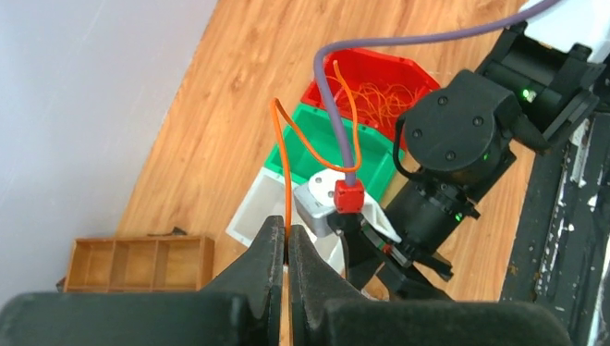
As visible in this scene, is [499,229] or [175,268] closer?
[499,229]

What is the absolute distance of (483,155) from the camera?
25.2 cm

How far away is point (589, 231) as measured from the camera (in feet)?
1.70

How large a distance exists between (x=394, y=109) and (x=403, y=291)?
1.395ft

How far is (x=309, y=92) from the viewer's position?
2.140 feet

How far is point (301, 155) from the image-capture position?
705 mm

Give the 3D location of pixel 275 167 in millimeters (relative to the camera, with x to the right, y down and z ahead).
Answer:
(-47, -8, 630)

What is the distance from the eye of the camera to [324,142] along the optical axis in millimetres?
699

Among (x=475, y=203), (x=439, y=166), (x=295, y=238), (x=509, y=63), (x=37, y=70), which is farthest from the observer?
(x=37, y=70)

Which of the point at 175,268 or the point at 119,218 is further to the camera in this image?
the point at 119,218

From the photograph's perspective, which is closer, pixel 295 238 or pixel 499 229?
pixel 295 238

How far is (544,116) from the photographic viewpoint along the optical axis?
0.30 metres

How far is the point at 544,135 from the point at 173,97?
2.484ft

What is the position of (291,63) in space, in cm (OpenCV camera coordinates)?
(-2.7, -21.6, 79.0)

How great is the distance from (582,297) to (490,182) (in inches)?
11.69

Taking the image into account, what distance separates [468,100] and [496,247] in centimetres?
36.3

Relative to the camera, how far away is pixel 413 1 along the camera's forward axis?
0.73 metres

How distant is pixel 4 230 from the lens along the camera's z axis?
0.62 metres

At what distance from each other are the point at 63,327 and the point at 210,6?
991 mm

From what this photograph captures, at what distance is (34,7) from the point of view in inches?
23.48

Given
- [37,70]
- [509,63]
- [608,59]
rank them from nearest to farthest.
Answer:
[509,63] < [608,59] < [37,70]

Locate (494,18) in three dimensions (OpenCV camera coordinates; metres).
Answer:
(0.312, -0.254, 0.668)

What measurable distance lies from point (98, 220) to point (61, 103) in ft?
0.79
